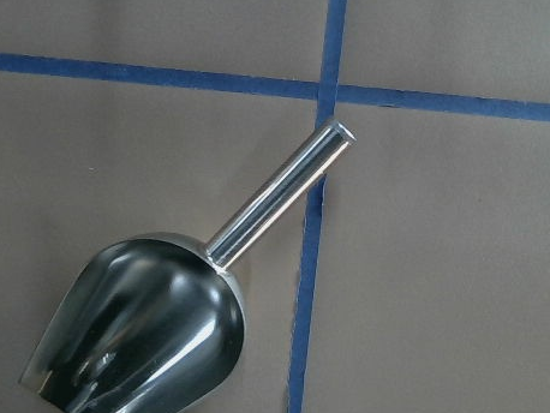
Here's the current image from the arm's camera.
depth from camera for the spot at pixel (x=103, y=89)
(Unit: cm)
31.7

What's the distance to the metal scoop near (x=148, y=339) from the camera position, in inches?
11.8

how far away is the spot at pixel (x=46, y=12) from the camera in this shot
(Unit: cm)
31.3

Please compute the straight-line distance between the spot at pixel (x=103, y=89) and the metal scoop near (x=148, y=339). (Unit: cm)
14.3

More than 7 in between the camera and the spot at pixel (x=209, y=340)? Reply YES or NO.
YES

